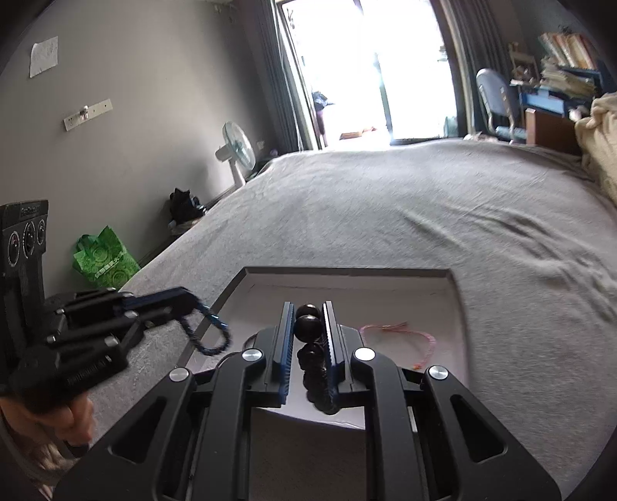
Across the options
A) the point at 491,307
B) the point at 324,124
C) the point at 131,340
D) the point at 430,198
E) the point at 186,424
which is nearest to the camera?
the point at 186,424

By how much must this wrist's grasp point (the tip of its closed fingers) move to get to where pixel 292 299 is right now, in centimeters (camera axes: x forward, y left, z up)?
(19.6, 1.9, -2.7)

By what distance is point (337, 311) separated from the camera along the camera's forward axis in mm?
291

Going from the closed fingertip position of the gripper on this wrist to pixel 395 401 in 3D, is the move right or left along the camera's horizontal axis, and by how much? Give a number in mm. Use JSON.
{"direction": "right", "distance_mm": 25}

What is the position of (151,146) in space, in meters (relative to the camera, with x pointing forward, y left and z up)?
(1.237, 1.036, 0.719)

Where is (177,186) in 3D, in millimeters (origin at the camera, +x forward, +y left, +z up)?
(1477, 914, 476)

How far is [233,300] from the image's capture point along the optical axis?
1.071 ft

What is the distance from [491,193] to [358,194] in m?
0.340

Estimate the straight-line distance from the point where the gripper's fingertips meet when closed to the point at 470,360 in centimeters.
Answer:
16.0

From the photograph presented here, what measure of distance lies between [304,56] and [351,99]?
0.816 metres

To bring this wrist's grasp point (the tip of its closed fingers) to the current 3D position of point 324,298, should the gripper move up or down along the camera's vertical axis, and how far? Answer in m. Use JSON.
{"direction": "down", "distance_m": 0.024}

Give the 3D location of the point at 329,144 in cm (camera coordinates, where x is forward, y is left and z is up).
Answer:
(271.5, -29.8, 134.8)

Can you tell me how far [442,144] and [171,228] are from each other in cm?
158.5

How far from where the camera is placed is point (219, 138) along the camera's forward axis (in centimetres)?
176.5

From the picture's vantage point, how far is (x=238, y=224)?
1.852 ft

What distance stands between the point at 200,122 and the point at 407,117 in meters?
2.036

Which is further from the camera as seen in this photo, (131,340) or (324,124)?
(324,124)

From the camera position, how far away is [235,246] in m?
0.483

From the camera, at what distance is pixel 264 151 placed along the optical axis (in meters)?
2.313

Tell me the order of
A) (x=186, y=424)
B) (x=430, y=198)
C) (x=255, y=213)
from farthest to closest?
(x=255, y=213) → (x=430, y=198) → (x=186, y=424)

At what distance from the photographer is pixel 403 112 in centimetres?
206.3

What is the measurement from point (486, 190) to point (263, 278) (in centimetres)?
54.1

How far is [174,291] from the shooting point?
151mm

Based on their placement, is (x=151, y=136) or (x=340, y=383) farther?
(x=151, y=136)

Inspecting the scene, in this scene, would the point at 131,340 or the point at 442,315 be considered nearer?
the point at 131,340

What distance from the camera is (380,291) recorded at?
0.298 metres

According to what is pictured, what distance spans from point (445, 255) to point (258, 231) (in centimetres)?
38.0
